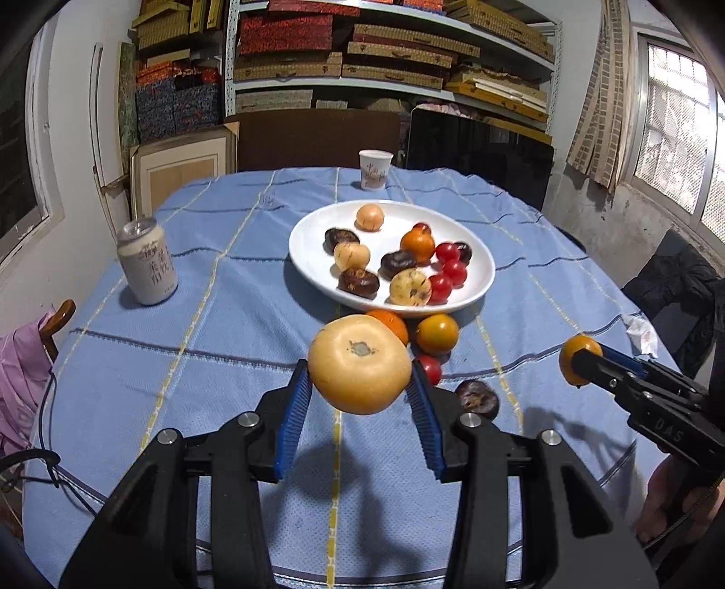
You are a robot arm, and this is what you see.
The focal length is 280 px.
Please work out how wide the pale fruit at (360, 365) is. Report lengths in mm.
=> The pale fruit at (360, 365): about 39 millimeters.
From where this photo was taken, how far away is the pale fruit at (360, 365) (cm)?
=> I'd estimate 10.3 centimeters.
